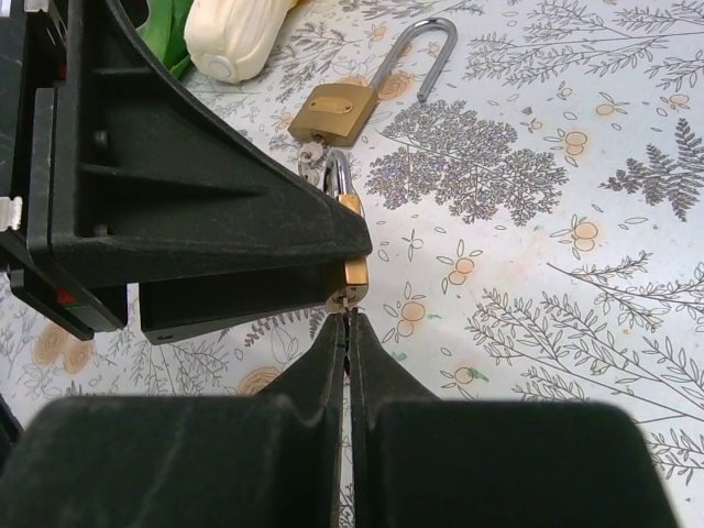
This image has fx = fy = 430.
What depth would a depth sensor at the camera report for the long open shackle at (389, 62)? Report lengths in m.
Answer:
Maybe 0.323 m.
What depth would a depth sensor at the camera report for the thin metal key at (348, 305)? Report lengths in m.
Answer:
Maybe 0.149 m.
What depth would a depth sensor at the camera report for point (212, 439)? Report lengths in m.
Answer:
Maybe 0.033 m.
What depth would a depth sensor at the camera report for point (586, 196)? Report lengths in m.
Answer:
Maybe 0.220 m.
